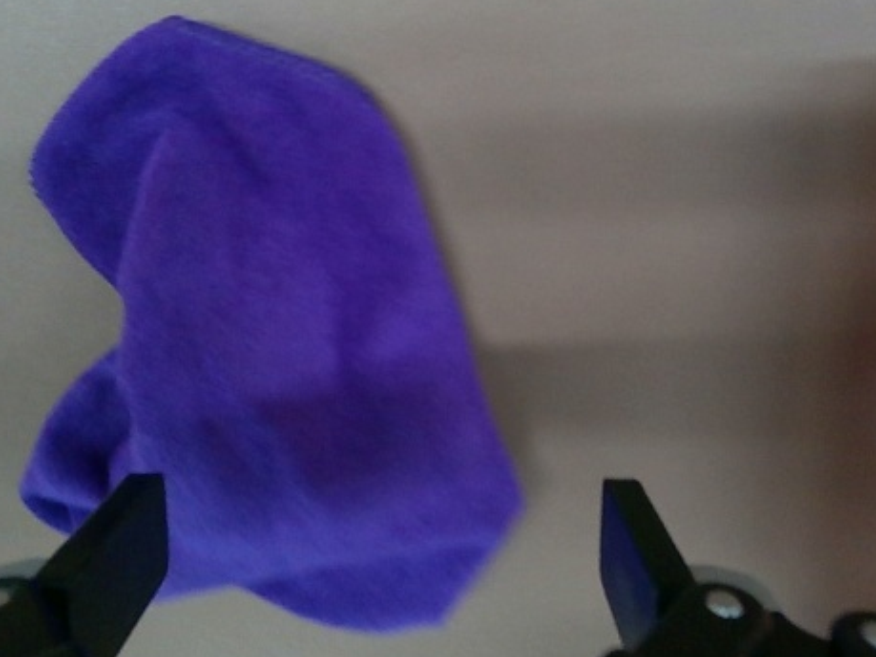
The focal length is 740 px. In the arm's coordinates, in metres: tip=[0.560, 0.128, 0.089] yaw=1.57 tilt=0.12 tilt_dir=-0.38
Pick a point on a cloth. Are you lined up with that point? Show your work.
Cloth: pixel (289, 375)
Where the gripper would land: (412, 366)
Gap right in the picture ≈ -0.035 m
Gap up in the picture ≈ 0.003 m
Picture right, in the arm's axes = (cos(yaw), sin(yaw)) = (cos(1.57), sin(1.57)) = (0.001, 1.000)
Picture up, in the arm's axes = (-sin(yaw), cos(yaw)) = (-1.000, 0.001)
Move = gap right * picture right + gap up * picture up = -0.035 * (0.001, 1.000) + 0.003 * (-1.000, 0.001) = (-0.003, -0.035) m
New position = tip + move = (0.560, 0.128) + (-0.003, -0.035) = (0.557, 0.093) m
Distance to move = sqrt((-0.003)^2 + (-0.035)^2) = 0.035 m
Lined up (within 0.02 m)? 0.035 >= 0.02, so no
